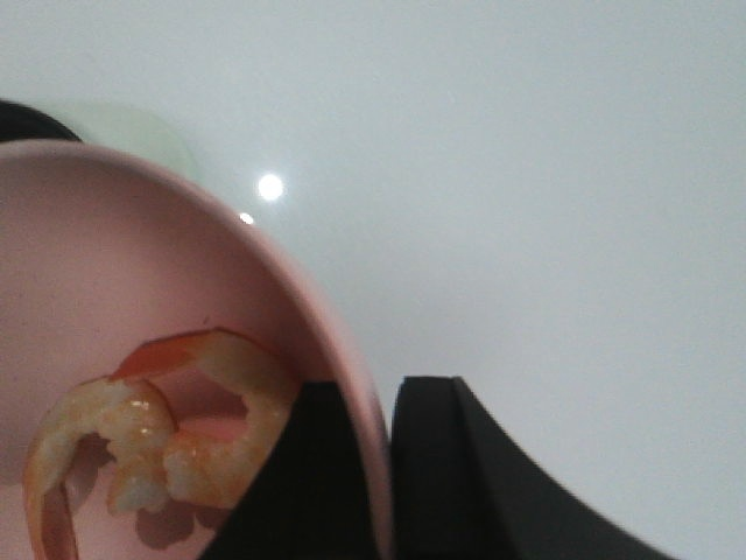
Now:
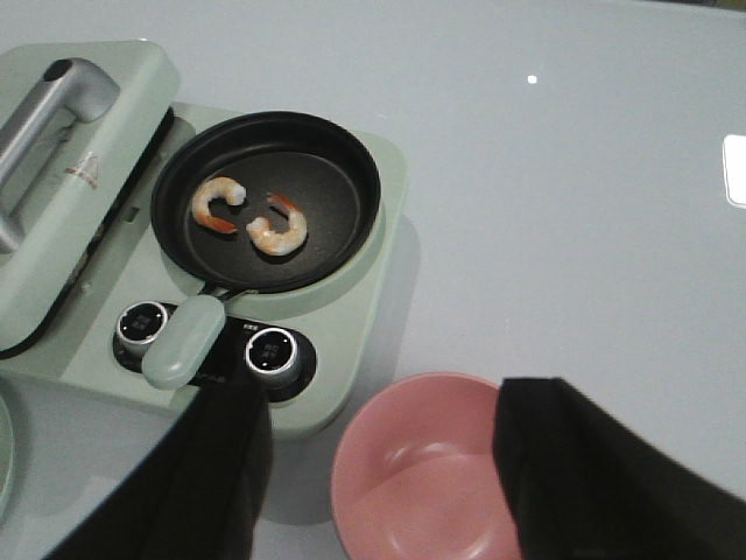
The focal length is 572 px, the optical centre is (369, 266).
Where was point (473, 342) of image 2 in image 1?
hidden
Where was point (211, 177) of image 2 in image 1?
out of view
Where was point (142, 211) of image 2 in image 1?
out of view
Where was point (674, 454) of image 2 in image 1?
out of view
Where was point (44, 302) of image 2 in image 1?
out of view
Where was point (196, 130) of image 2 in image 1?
out of view
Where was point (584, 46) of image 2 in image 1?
out of view
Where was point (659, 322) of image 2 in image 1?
[646, 361]
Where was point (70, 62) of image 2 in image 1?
out of view
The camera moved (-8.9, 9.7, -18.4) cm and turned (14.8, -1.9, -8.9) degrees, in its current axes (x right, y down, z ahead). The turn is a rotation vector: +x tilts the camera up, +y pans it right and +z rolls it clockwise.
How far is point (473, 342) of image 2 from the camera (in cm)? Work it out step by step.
In image 1: hidden, so can't triangulate
Estimated depth ≈ 43.5 cm
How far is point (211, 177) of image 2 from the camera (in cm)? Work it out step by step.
In image 1: out of view, so can't triangulate
Estimated depth ≈ 45.7 cm
